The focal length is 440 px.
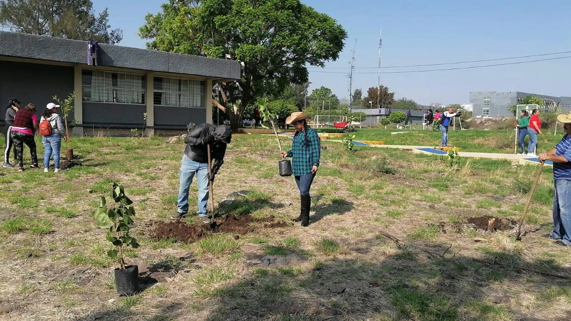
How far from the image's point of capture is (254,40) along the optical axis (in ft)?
79.4

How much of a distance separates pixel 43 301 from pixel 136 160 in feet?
27.4

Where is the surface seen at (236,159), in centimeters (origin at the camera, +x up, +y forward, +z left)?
(4, 1252, 138)

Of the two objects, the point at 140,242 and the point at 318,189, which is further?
the point at 318,189

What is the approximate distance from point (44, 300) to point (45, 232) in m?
2.17

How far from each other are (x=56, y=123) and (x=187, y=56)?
1077cm

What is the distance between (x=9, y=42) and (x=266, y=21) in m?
12.4

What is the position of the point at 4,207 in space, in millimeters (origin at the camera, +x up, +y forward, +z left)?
(-737, 6877, 4372)

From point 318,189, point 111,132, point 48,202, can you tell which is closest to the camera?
point 48,202

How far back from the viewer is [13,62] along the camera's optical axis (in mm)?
16209

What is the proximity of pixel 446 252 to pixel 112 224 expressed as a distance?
3892mm

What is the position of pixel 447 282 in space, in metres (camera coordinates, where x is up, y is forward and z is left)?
(-1.24, 4.46, -1.65)

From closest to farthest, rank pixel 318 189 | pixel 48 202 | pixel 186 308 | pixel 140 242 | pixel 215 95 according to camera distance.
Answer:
1. pixel 186 308
2. pixel 140 242
3. pixel 48 202
4. pixel 318 189
5. pixel 215 95

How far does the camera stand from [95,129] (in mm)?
17938

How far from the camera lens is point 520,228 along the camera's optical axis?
6.20 meters

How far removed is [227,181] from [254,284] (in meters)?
5.54

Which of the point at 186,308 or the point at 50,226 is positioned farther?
the point at 50,226

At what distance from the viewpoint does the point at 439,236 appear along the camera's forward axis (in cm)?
623

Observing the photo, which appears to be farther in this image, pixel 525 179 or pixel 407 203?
pixel 525 179

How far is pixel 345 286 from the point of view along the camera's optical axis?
4277mm

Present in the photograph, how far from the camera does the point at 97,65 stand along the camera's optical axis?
16.8 metres

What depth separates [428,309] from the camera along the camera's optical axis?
377cm

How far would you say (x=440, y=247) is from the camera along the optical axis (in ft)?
18.7
